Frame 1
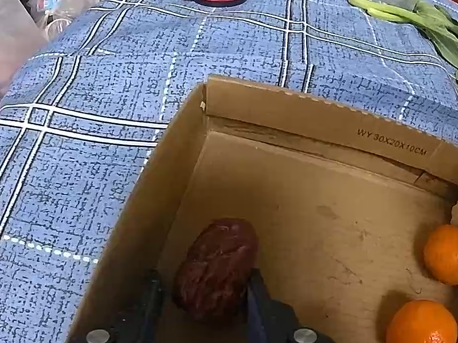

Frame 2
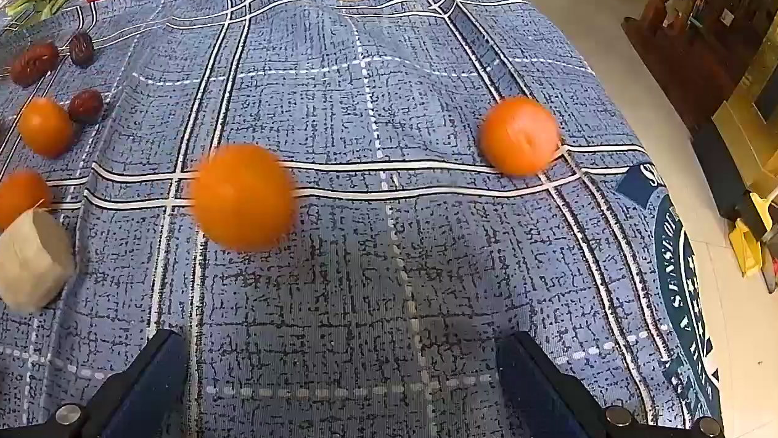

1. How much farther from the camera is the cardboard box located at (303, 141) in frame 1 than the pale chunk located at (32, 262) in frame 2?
0.056 meters
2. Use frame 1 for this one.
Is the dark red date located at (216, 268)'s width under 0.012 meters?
No
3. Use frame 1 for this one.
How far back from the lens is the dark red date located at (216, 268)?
0.109 meters
